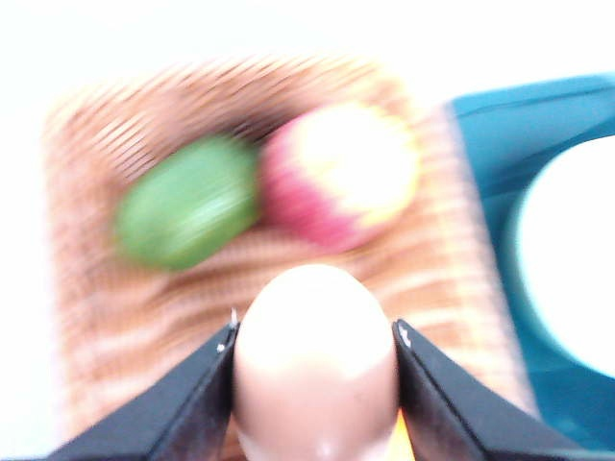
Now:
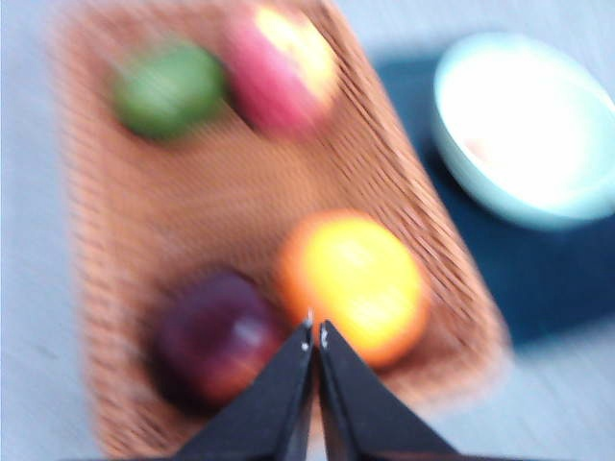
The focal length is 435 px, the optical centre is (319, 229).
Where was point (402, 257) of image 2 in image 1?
out of view
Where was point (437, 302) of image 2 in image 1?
out of view
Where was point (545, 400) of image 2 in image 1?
out of view
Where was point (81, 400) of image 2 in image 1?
out of view
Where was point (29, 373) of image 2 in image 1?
out of view
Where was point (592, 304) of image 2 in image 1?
out of view
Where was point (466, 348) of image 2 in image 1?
out of view
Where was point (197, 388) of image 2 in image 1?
out of view
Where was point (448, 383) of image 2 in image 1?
out of view
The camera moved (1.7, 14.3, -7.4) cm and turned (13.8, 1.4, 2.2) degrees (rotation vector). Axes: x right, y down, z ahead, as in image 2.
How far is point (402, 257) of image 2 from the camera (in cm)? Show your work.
Same point in image 1: out of view, so can't triangulate
Depth by eye: about 23.2 cm
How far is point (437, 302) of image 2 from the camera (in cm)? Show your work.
Same point in image 1: out of view, so can't triangulate
Depth by eye: about 24.5 cm
